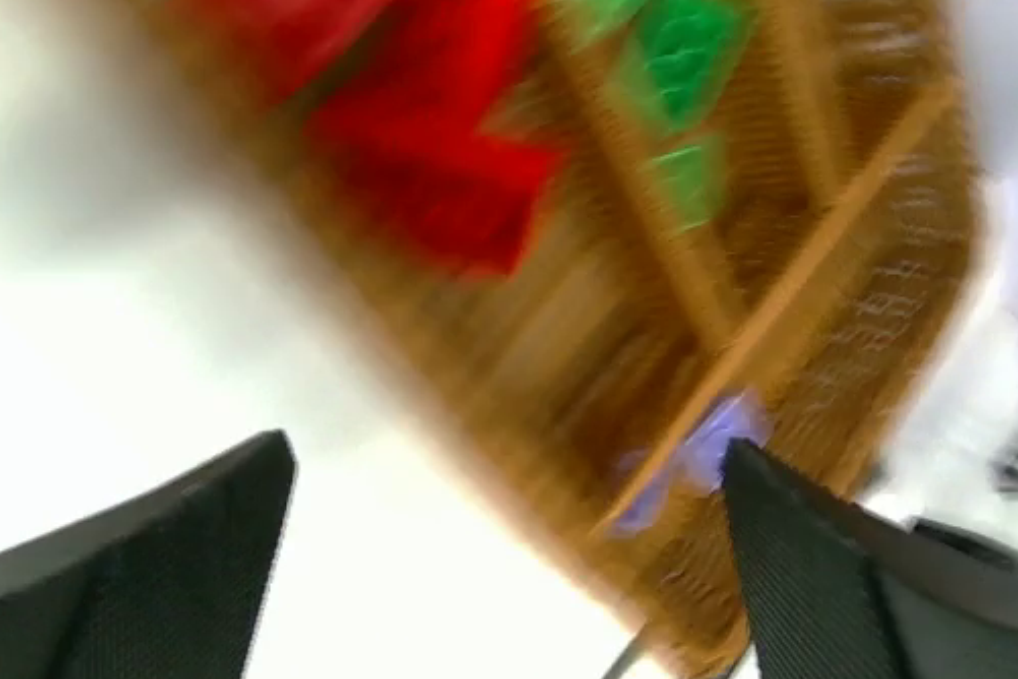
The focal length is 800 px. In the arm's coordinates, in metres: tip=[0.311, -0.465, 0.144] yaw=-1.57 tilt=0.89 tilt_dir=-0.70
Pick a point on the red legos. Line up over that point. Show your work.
Red legos: at (407, 84)
Spot straight below the gripper: (263, 329)
Error right in the image: about 0.035 m
Error up in the image: about 0.073 m
Image right, in the arm's axes = (cos(yaw), sin(yaw)) = (cos(-1.57), sin(-1.57)) = (0.001, -1.000)
Image up, in the arm's axes = (-sin(yaw), cos(yaw)) = (1.000, 0.001)
Move = error right * image right + error up * image up = 0.035 * (0.001, -1.000) + 0.073 * (1.000, 0.001) = (0.073, -0.035) m
Goal = tip + move = (0.311, -0.465) + (0.073, -0.035) = (0.384, -0.500) m
Distance to move = sqrt(0.073^2 + (-0.035)^2) = 0.081 m
Lined up before moving (within 0.02 m)? 0.081 >= 0.02, so no
